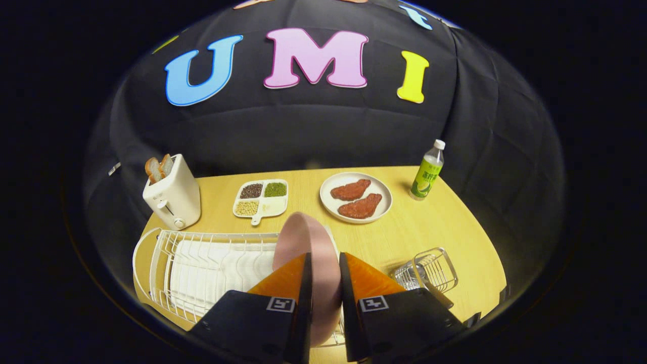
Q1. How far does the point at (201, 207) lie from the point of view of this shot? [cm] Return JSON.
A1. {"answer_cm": 37.6}

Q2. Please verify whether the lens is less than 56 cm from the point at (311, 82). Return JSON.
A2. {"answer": true}

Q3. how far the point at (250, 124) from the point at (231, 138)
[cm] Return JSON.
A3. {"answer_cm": 8.5}

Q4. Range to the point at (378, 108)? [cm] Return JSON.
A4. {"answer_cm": 51.9}

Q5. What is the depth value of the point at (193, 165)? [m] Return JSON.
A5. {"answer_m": 0.456}

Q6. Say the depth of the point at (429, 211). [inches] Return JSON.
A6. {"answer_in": 16.5}

